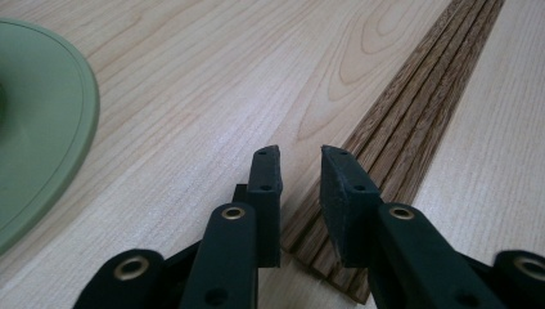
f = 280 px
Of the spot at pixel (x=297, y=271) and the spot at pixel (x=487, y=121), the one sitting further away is the spot at pixel (x=487, y=121).
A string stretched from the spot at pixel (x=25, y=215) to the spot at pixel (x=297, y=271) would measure 109 mm.
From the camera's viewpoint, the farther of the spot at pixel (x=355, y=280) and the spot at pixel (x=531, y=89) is the spot at pixel (x=531, y=89).
